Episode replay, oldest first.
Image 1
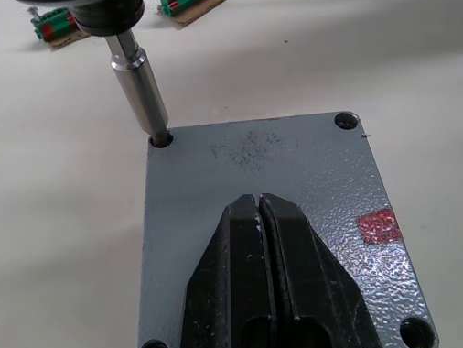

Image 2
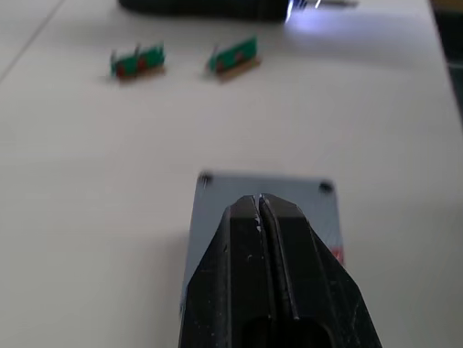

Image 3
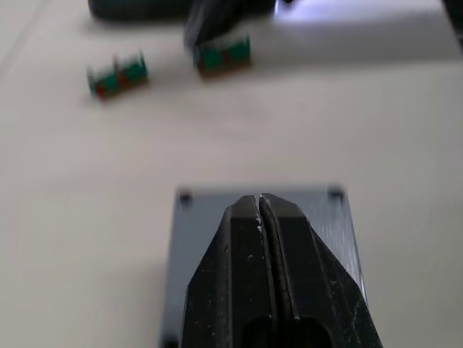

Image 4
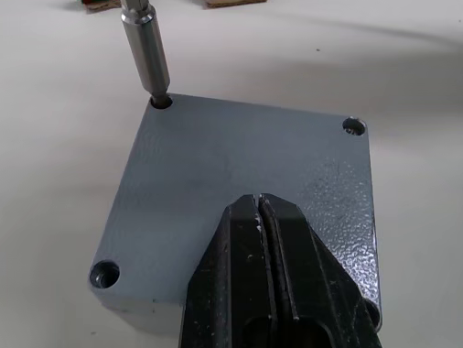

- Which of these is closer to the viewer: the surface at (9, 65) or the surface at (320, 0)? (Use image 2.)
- Depth-wise, of the surface at (9, 65) and the surface at (320, 0), the nearer is the surface at (9, 65).
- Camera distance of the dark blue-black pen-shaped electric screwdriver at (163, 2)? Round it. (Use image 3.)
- The distance from the camera to the dark blue-black pen-shaped electric screwdriver at (163, 2) is 0.32m.
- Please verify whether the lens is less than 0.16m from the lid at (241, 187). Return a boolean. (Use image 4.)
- true
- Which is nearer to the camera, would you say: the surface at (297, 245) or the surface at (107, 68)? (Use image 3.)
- Of the surface at (297, 245) and the surface at (107, 68), the one in front from the camera's view is the surface at (297, 245).
